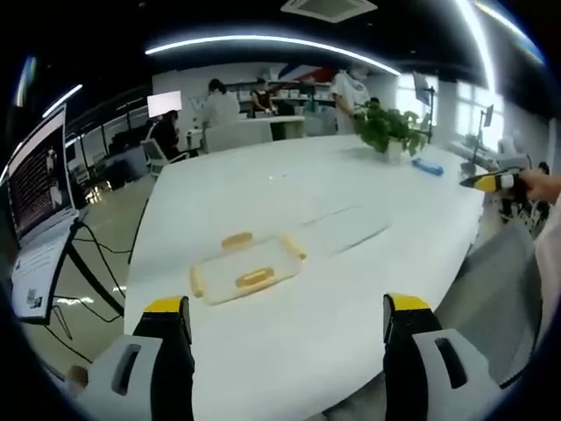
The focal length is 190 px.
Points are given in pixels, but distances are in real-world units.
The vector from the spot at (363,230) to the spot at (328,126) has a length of 3.4 m.
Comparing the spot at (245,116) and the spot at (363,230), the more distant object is the spot at (245,116).
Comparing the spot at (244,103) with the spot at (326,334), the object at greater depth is the spot at (244,103).
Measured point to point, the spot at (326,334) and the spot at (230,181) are 0.6 m apart.
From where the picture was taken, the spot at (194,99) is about 3.6 m away.
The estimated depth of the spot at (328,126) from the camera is 3.3 m.
